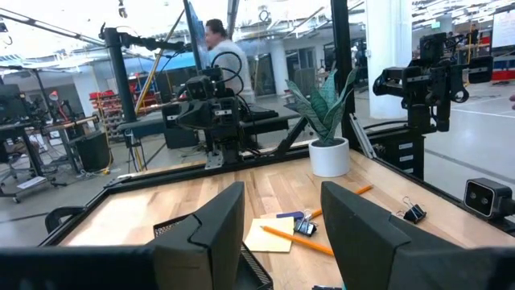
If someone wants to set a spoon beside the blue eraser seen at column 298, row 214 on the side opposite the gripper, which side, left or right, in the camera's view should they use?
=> right
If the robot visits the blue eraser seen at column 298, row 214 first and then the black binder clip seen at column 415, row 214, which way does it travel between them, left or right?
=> right
